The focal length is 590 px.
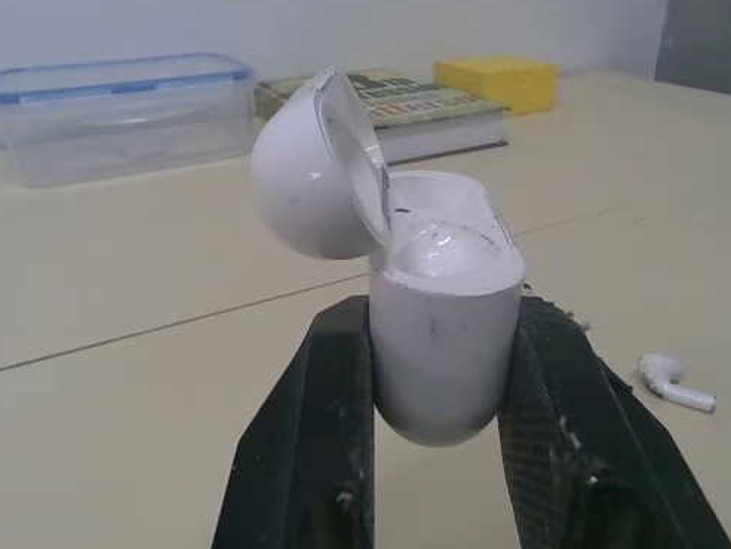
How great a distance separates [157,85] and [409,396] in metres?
0.438

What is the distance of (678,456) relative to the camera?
6.2 centimetres

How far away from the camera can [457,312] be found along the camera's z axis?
0.071 metres

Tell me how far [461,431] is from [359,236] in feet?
0.102

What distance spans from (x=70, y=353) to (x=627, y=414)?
0.801ft

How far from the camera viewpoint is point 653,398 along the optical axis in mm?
214

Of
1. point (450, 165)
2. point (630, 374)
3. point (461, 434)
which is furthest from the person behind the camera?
point (450, 165)

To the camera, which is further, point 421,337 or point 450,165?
point 450,165

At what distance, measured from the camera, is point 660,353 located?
22.7 centimetres

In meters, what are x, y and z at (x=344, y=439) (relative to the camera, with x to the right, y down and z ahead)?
(-0.002, 0.018, 0.063)

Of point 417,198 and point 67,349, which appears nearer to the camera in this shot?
point 417,198

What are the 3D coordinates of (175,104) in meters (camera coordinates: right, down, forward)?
(-0.150, -0.134, 0.462)

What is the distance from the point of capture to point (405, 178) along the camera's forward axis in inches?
3.92

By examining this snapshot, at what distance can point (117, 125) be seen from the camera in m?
0.450

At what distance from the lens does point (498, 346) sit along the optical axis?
0.075 meters

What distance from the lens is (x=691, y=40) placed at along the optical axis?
863 millimetres

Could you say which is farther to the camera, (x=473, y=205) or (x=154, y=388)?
(x=154, y=388)

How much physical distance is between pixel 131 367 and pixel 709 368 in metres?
0.234

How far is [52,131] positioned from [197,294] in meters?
0.236

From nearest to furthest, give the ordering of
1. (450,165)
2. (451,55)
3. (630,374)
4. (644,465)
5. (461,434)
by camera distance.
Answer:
(644,465) < (461,434) < (630,374) < (450,165) < (451,55)

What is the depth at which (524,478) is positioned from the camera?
7.2cm

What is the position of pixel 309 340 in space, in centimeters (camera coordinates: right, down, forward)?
(-0.7, 0.9, 7.6)

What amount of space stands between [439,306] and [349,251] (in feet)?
0.045
